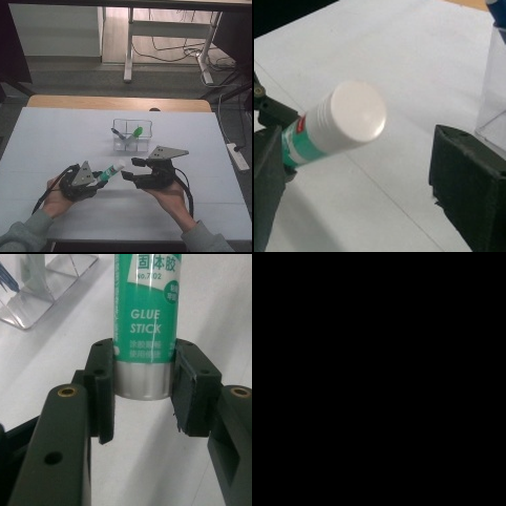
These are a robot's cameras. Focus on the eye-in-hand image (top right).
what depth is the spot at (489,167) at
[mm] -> Approximately 79mm.
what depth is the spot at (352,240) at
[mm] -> Approximately 205mm.
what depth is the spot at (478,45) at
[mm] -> Approximately 374mm.
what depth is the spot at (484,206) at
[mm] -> Approximately 79mm.
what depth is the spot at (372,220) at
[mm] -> Approximately 216mm.
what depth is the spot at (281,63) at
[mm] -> Approximately 399mm.
